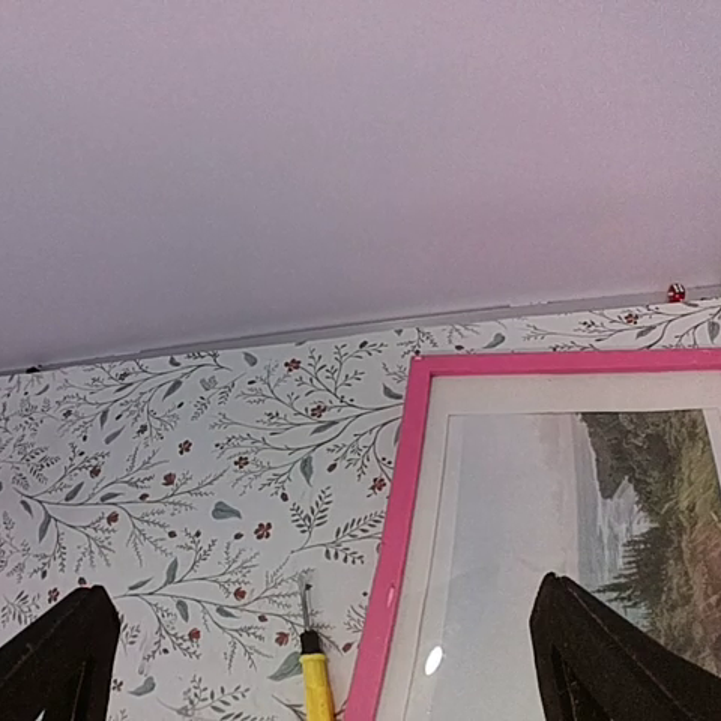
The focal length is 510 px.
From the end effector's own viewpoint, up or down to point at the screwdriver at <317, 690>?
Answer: down
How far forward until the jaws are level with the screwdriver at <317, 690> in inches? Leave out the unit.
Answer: 4.6
